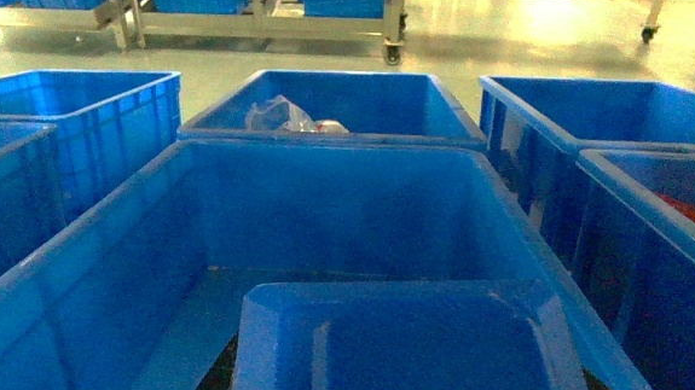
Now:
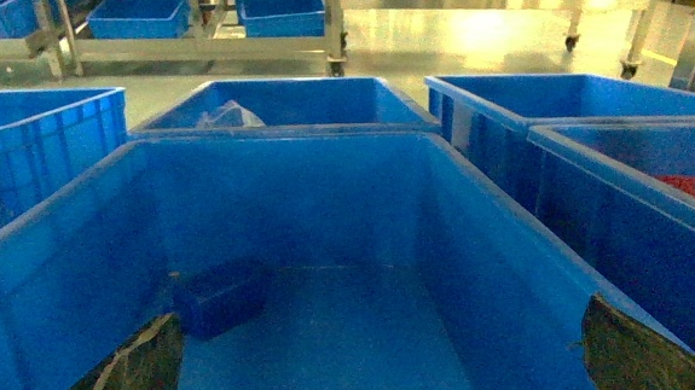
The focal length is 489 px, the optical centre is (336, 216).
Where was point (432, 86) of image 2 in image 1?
[486, 88]
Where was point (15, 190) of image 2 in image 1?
[73, 175]
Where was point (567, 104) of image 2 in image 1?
[632, 115]
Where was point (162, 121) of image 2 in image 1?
[212, 116]
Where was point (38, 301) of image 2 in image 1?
[83, 305]
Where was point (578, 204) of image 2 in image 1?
[622, 240]
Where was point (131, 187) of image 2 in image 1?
[176, 189]
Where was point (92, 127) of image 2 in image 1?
[147, 112]
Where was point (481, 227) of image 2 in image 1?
[513, 266]
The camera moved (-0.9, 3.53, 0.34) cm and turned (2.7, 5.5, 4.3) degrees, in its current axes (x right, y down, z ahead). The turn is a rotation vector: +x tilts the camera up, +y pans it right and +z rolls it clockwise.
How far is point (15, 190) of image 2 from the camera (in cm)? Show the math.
In image 1: (73, 175)
Lens distortion: small
Without the rotation = (73, 175) rotated by (-2.7, -5.5, -4.3) degrees = (8, 219)
Parallax in y = 219 - 190 = 29 px
Pixels from centre = 219 - 216 = 3 px
Depth = (focal length · move down - pixels from centre · move ahead) / parallax = (489 · 3.53 - 3 · 0.34) / 29 = (1726.17 - 1.02) / 29 = 1725.15 / 29 = 59.5 cm
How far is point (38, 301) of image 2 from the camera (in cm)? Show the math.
In image 1: (83, 305)
Lens distortion: small
Without the rotation = (83, 305) rotated by (-2.7, -5.5, -4.3) degrees = (26, 357)
Parallax in y = 357 - 301 = 56 px
Pixels from centre = 357 - 216 = 141 px
Depth = (focal length · move down - pixels from centre · move ahead) / parallax = (489 · 3.53 - 141 · 0.34) / 56 = (1726.17 - 47.94) / 56 = 1678.23 / 56 = 30.0 cm
